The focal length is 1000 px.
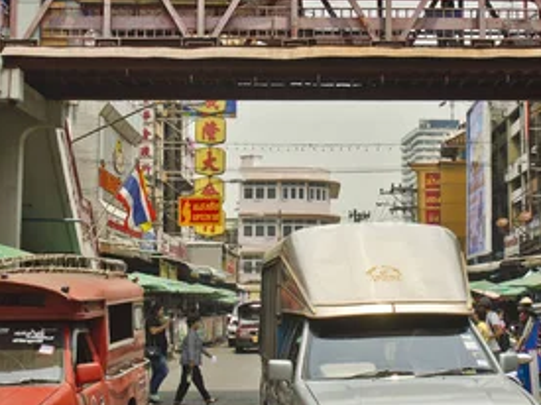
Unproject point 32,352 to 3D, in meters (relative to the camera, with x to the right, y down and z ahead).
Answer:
(-2.08, 1.32, 8.90)

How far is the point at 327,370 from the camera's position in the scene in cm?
849

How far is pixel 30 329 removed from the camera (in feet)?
29.7

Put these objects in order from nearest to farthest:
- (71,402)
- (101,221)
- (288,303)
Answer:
(71,402), (288,303), (101,221)

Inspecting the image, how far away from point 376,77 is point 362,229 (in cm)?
1264

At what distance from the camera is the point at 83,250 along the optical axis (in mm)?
28077

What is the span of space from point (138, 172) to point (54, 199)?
11.4 meters

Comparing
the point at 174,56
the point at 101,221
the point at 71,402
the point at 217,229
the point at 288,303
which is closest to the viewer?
the point at 71,402

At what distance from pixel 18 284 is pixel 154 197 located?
46.5 meters

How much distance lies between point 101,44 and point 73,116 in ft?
71.8

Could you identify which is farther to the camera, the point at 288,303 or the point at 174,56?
the point at 174,56

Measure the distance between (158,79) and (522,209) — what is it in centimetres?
4498

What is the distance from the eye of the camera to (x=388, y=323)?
29.0 ft

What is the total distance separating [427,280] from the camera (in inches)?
358

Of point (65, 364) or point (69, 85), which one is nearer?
point (65, 364)

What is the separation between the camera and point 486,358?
8600 millimetres

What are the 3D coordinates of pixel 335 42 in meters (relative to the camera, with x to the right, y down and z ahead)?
(1.39, -3.42, 21.32)

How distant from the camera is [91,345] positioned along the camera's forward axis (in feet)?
31.7

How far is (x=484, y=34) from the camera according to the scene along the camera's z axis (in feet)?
69.3

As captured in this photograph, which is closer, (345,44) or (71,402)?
(71,402)

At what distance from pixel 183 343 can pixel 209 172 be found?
29993mm

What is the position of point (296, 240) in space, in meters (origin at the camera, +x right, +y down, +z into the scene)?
(0.26, 0.39, 10.10)

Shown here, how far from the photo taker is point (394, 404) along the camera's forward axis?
7.41 m
